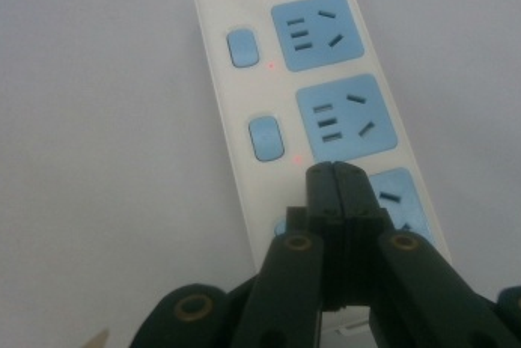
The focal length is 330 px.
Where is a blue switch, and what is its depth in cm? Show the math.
Location: (262, 125)
Opposite edges: (261, 118), (271, 161)
Apparent span = √((271 − 261)² + (161 − 118)²) = 44 px
True span ≈ 1.8 cm
Depth = focal length × true span / apparent span = 330 × 1.8 / 44 = 13.5 cm
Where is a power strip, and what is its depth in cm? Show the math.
Location: (309, 113)
Opposite edges: (228, 144), (395, 105)
Apparent span = √((395 − 228)² + (144 − 105)²) = 171 px
True span ≈ 7.0 cm
Depth = focal length × true span / apparent span = 330 × 7.0 / 171 = 13.5 cm
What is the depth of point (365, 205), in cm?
8.0
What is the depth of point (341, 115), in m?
0.13
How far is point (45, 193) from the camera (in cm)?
15.0
